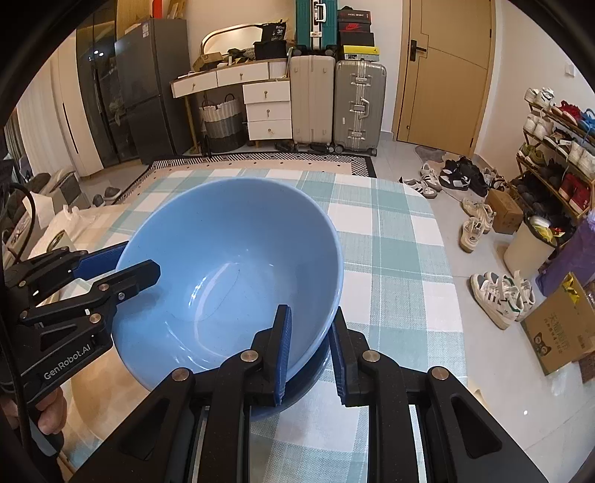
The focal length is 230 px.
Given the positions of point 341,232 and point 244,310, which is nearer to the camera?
point 244,310

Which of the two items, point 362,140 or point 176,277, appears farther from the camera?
point 362,140

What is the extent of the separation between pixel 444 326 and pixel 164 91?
2.511 metres

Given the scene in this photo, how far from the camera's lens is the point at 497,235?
1125 mm

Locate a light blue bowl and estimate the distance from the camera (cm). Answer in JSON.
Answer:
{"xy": [231, 275], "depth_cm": 21.5}

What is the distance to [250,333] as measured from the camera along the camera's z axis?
19.0 cm

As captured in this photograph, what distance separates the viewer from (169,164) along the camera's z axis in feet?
6.034

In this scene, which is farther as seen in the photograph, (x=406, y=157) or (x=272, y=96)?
(x=406, y=157)

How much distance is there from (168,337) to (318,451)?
0.187 meters

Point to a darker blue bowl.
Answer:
[298, 390]

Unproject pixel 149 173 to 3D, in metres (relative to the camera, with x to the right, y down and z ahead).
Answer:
(-1.580, -0.825, 1.747)

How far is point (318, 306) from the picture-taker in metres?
0.147

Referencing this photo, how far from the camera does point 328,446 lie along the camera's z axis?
0.567 ft

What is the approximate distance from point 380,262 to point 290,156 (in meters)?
1.665

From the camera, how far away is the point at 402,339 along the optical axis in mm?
258

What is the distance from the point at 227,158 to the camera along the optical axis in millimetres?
1805

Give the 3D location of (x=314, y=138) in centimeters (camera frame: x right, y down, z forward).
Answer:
(5.5, -101.2, 175.7)

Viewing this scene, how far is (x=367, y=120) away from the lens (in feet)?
5.118

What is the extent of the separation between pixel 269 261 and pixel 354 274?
164mm
